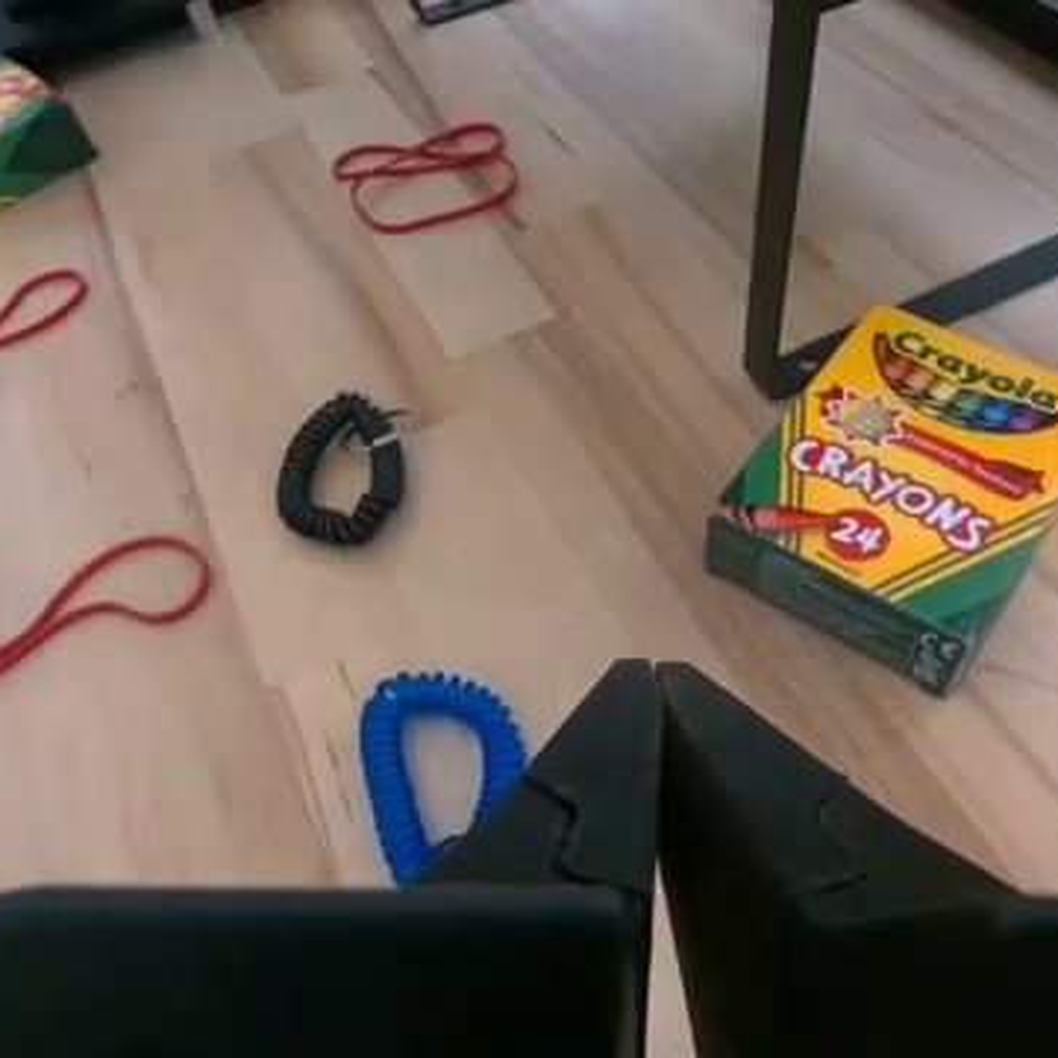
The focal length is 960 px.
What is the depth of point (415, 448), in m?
0.305
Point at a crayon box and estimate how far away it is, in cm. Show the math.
Location: (894, 498)
Edge pixels: (785, 413), (1034, 551)
Apparent span = sqrt((1034 - 785)**2 + (551 - 413)**2) = 285 px
Real span ~ 7.3 cm
Depth = focal length * real span / apparent span = 960 * 7.3 / 285 = 24.6 cm
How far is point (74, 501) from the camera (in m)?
0.304
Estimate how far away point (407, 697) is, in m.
0.246
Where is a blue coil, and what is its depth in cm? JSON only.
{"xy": [412, 695], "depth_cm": 24.6}
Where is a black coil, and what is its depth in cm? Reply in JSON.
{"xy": [354, 412], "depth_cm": 30.6}
